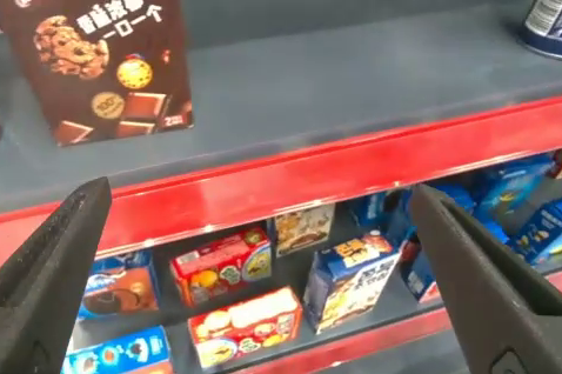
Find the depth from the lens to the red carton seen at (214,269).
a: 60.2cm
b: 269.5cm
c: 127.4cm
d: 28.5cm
a
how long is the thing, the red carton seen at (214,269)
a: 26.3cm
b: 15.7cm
b
